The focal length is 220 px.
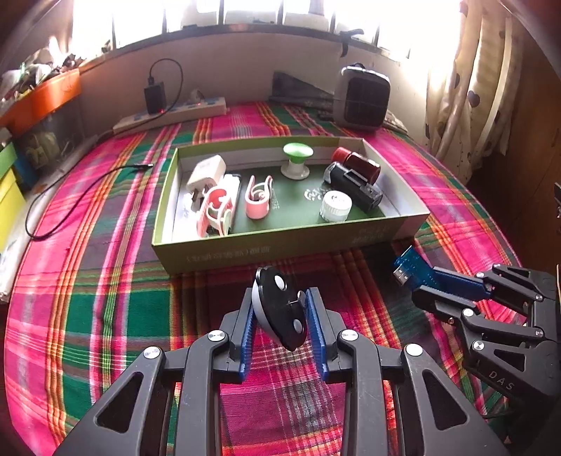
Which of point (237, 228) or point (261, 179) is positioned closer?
point (237, 228)

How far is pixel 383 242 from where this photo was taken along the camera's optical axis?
0.193 metres

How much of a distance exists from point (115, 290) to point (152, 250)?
5.0cm

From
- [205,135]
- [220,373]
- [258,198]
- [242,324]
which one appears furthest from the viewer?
[205,135]

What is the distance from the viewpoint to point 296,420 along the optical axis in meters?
0.096

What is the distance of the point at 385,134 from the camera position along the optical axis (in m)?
0.411

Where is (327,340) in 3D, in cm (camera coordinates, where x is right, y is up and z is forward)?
(1.8, -3.9, 7.6)

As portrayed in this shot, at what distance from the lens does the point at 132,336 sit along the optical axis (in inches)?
4.64

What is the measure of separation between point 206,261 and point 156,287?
48mm

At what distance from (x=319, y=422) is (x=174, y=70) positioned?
2.098ft

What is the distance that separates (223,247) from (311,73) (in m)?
0.537

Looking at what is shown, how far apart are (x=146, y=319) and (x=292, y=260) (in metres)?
0.124

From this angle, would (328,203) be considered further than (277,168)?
No

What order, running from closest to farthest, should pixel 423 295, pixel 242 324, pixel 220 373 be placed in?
1. pixel 220 373
2. pixel 242 324
3. pixel 423 295

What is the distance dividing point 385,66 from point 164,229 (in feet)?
2.296

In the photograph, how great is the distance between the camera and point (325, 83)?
46.1cm

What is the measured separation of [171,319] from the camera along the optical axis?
13.2cm

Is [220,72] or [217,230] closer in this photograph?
[217,230]

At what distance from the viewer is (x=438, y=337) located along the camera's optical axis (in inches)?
5.16

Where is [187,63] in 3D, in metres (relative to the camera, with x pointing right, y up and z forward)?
(-0.221, 0.415, 0.352)

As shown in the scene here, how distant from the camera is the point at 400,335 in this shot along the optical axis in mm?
135

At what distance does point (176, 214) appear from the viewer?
0.192 meters

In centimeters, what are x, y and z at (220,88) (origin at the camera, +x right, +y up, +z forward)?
(-14.9, 37.1, 42.6)
